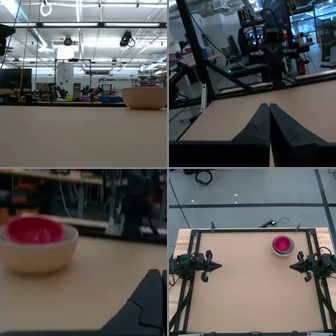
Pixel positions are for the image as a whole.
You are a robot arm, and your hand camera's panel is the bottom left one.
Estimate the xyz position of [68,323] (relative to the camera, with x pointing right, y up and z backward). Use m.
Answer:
(-0.021, -0.112, -0.408)

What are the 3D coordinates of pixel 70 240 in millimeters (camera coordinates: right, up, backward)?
(-24, 26, -533)

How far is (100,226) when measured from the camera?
847 mm

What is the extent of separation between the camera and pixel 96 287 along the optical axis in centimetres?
51.0

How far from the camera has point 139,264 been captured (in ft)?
2.04

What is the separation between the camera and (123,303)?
45.8 cm

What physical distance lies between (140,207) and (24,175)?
2.39 metres

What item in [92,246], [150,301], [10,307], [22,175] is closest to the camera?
[150,301]

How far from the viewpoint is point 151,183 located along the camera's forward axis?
0.53 meters

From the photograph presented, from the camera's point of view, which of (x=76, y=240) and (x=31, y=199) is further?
(x=31, y=199)

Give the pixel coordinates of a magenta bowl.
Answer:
[34, 229]

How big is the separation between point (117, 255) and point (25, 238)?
0.24m

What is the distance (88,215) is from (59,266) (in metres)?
3.03

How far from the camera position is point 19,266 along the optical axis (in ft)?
1.73

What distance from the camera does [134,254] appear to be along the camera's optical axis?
2.233 feet

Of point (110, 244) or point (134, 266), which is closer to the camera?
point (134, 266)

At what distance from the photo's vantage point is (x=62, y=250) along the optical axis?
530 mm

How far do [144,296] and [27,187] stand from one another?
11.121 feet
